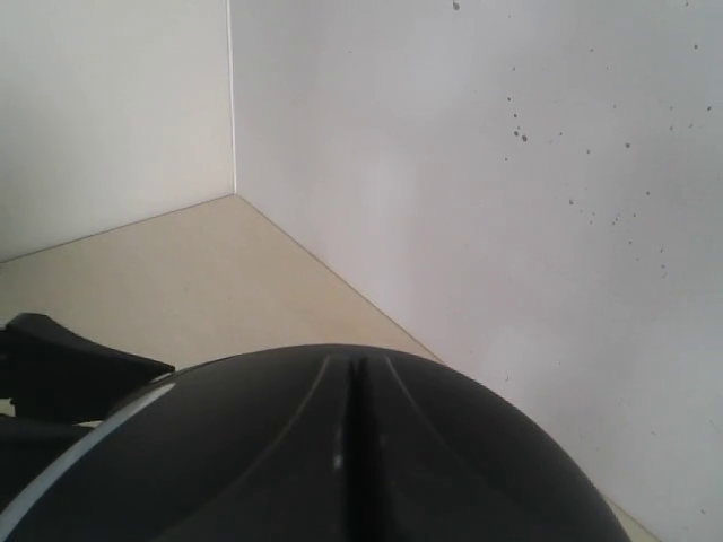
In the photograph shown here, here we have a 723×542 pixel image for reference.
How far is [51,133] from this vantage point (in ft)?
2.178

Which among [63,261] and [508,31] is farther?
[63,261]

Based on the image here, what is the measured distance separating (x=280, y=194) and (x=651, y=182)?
51.3 centimetres

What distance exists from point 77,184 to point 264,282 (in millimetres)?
267

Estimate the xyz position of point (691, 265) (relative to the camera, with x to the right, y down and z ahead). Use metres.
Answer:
(0.240, 0.014, 0.406)

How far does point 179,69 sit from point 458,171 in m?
0.413

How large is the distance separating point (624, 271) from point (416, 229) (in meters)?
0.222

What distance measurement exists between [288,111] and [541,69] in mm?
366

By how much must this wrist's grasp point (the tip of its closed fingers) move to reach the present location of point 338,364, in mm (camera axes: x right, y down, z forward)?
(-4, -9, -11)

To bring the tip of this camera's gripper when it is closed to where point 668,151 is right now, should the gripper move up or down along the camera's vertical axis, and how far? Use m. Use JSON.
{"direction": "up", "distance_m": 0.099}

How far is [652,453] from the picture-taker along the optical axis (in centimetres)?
47.8

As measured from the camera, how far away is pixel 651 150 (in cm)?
40.0

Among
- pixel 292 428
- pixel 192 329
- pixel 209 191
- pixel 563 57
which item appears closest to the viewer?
pixel 292 428

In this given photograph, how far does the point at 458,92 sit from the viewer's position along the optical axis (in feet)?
1.654

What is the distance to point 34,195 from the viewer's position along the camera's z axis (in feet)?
2.255

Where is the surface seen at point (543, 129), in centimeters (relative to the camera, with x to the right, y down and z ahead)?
(14.9, -9.6, 45.3)

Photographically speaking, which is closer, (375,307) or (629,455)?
(629,455)

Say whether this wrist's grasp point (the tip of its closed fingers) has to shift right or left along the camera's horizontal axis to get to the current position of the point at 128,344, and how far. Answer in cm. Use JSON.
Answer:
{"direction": "left", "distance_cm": 25.7}

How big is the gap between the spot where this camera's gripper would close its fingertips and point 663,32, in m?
0.367

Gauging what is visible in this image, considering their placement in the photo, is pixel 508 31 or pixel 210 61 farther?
pixel 210 61

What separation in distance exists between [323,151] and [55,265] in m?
0.377

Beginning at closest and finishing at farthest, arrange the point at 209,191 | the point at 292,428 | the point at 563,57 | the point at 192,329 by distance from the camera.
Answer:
the point at 292,428 < the point at 563,57 < the point at 192,329 < the point at 209,191

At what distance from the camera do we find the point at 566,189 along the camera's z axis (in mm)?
456

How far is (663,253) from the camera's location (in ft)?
1.376

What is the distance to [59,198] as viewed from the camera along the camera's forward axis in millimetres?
709

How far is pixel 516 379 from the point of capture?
0.567 metres

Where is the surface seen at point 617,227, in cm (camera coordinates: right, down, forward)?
(20.1, -1.5, 43.8)
